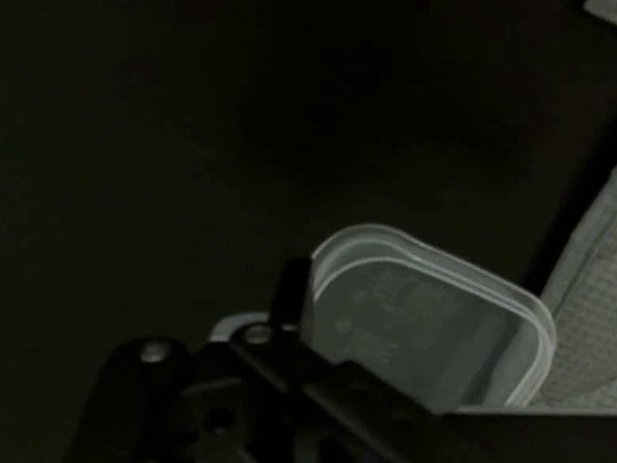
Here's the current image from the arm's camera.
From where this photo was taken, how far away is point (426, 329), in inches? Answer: Roughly 8.5 inches.
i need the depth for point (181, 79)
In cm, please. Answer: Roughly 17.9 centimetres.
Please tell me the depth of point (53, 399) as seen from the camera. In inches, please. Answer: Roughly 9.1 inches.
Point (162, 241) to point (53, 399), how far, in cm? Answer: Roughly 8.2 centimetres.
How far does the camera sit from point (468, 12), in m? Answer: Roughly 0.170 metres.
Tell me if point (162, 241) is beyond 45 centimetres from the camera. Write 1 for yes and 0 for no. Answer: 0
